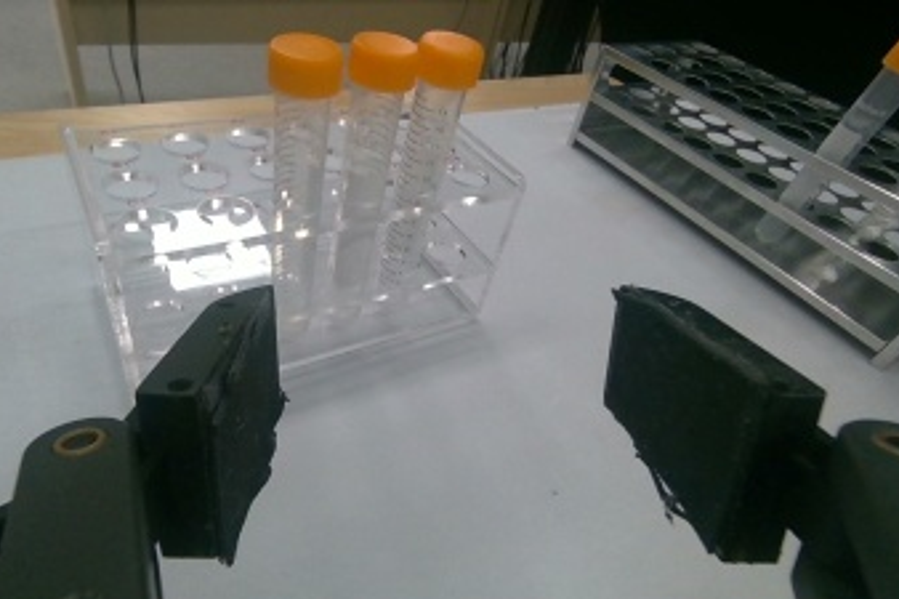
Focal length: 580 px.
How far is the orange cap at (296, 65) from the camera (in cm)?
15.3
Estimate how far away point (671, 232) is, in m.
0.360
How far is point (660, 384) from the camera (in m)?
0.091
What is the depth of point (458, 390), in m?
0.237
